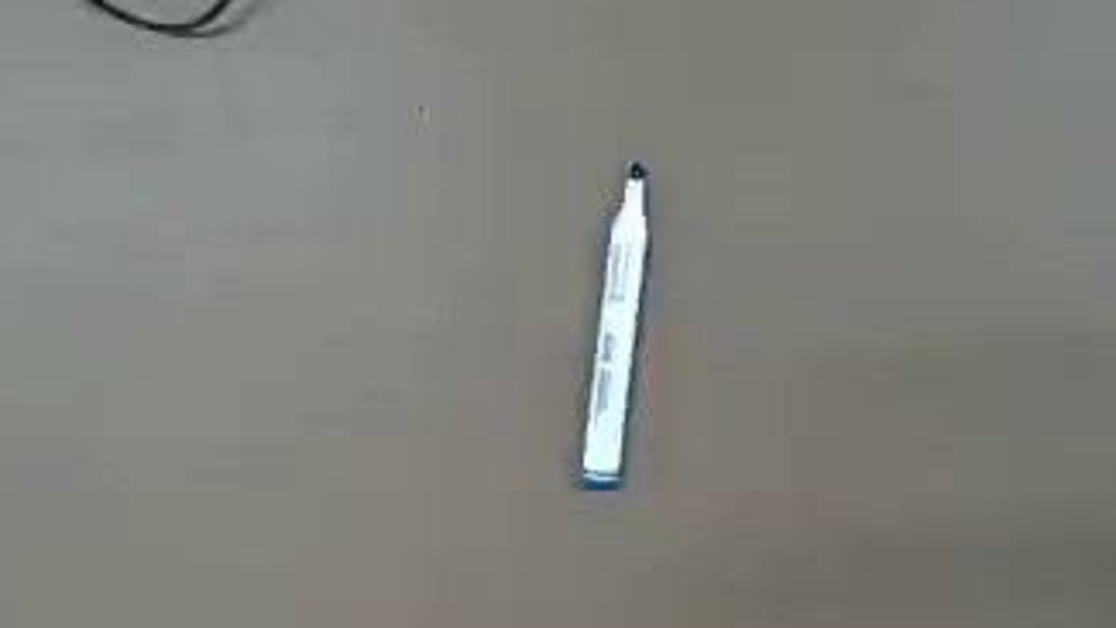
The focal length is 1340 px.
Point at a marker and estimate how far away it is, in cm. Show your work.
Pixel: (626, 235)
Opposite edges: (600, 489), (635, 165)
Size in the image = sqrt((635 - 600)^2 + (489 - 165)^2) = 326 px
Physical size: about 13.7 cm
Depth = focal length * physical size / size in the image = 1340 * 13.7 / 326 = 56.3 cm
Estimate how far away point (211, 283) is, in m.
0.571
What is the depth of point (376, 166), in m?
0.561
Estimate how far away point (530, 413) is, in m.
0.579
